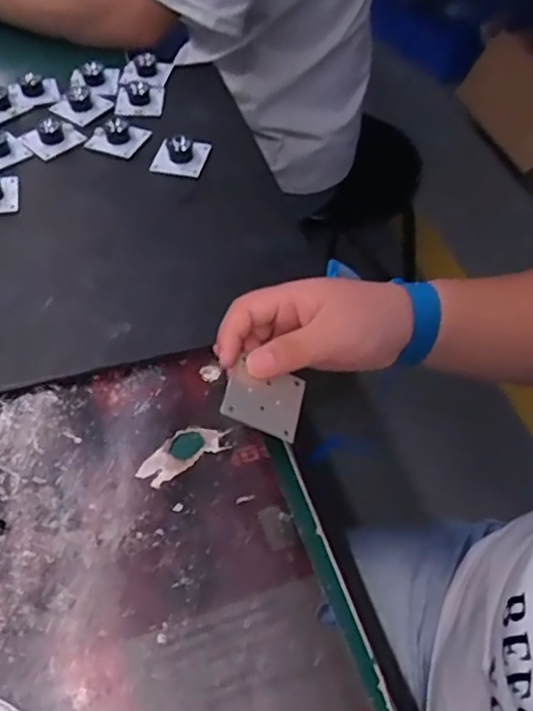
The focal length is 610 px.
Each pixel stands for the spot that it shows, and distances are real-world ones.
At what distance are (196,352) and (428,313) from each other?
15.0 cm

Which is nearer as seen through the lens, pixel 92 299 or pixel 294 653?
pixel 294 653

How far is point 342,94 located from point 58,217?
513 mm

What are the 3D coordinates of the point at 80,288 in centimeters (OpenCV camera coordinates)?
(-13.2, -4.7, 43.5)

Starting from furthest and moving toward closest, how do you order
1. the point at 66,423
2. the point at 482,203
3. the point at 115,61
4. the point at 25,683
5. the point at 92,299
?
the point at 482,203
the point at 115,61
the point at 92,299
the point at 66,423
the point at 25,683

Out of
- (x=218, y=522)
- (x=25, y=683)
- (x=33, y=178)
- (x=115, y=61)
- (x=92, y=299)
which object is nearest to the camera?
(x=25, y=683)

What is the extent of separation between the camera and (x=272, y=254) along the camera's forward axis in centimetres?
45.2

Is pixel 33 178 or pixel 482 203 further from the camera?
pixel 482 203

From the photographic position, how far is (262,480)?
353mm

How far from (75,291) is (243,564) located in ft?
0.750

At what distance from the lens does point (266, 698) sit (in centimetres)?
28.0

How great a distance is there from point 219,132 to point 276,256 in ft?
0.545

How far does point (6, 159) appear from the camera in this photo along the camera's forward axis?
522 mm

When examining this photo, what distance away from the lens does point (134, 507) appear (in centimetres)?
34.0

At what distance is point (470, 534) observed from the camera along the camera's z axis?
521mm

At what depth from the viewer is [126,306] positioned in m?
0.431

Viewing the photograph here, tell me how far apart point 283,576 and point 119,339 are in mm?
190

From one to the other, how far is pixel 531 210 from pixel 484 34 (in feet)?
4.347

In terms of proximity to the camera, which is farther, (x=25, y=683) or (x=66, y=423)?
(x=66, y=423)

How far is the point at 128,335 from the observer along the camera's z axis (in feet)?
1.340

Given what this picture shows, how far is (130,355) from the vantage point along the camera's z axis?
1.321ft

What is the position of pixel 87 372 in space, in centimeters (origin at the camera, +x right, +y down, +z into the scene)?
(-11.5, 1.1, 39.2)

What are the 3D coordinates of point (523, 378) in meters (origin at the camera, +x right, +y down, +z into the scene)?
(0.172, 0.016, 0.408)
